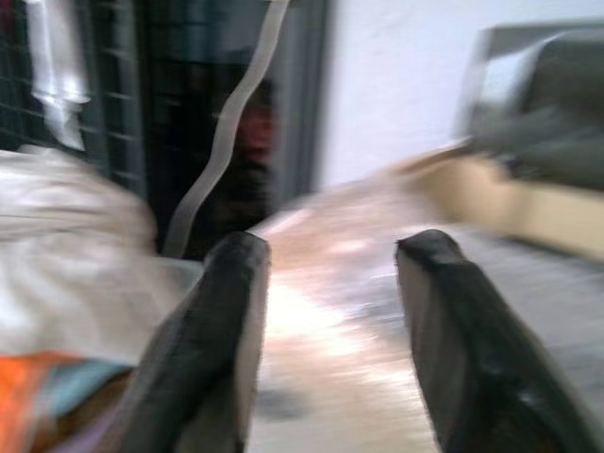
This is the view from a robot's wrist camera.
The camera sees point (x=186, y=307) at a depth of 6.6 cm.
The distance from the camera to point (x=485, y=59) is 43.2 cm.
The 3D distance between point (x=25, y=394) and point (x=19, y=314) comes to 7.0 cm.
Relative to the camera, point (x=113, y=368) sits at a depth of 37.9 cm.
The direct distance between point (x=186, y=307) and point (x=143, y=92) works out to 109.1 cm.
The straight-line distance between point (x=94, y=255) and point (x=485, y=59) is 46.4 cm.
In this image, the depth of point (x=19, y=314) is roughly 32.3 cm.
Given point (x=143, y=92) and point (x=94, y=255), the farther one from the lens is point (x=143, y=92).
